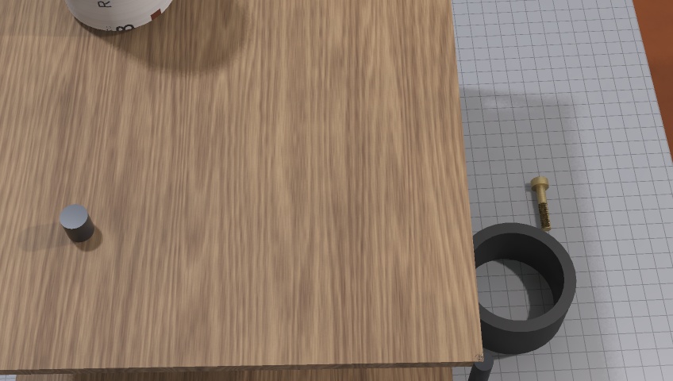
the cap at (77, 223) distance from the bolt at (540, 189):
47.0 centimetres
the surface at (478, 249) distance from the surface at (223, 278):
34.0 centimetres
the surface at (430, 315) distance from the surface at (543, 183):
39.4 centimetres
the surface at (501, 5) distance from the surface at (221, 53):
47.2 centimetres
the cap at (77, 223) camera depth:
50.9 centimetres
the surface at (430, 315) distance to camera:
49.7 centimetres
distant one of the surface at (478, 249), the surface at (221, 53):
the surface at (478, 249)
